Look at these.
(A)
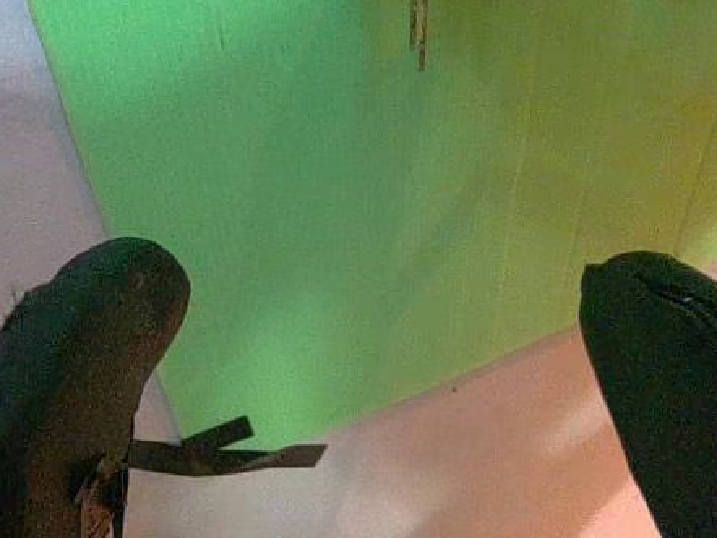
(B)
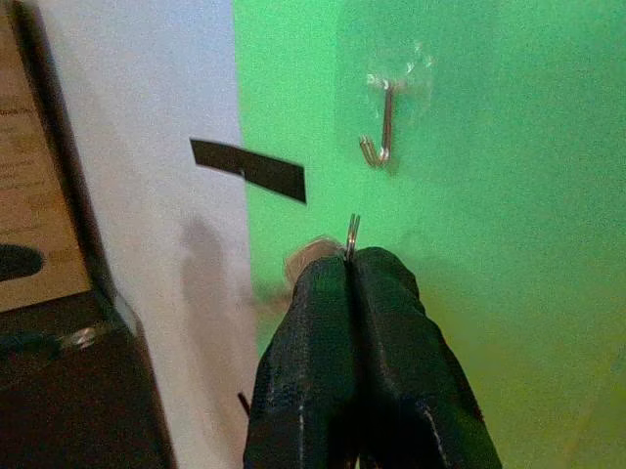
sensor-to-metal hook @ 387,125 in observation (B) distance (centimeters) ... 12.2
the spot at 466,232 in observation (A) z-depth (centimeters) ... 27.2
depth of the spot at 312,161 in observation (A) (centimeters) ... 21.7
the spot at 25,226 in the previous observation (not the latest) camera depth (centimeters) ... 18.8
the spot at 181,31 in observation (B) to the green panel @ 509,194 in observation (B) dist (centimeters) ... 20.1
